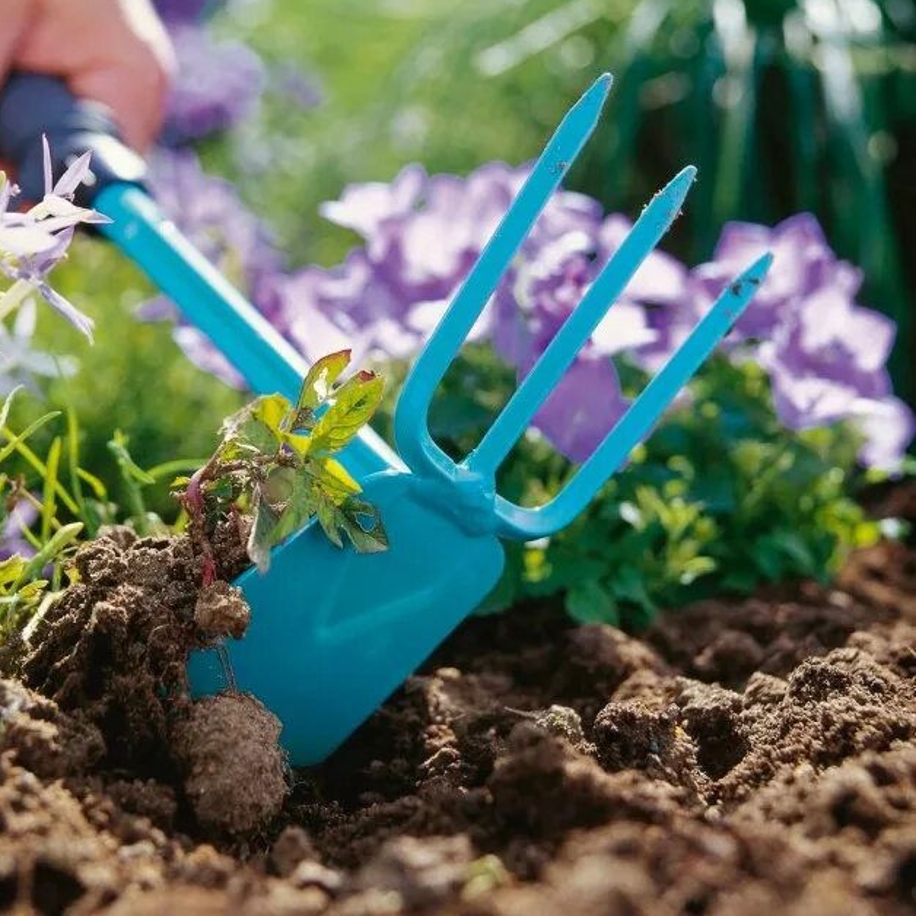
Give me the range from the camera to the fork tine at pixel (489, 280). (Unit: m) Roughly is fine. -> 0.49 m
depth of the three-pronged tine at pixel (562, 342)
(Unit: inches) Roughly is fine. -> 19 in
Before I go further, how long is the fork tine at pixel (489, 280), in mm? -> 100 mm
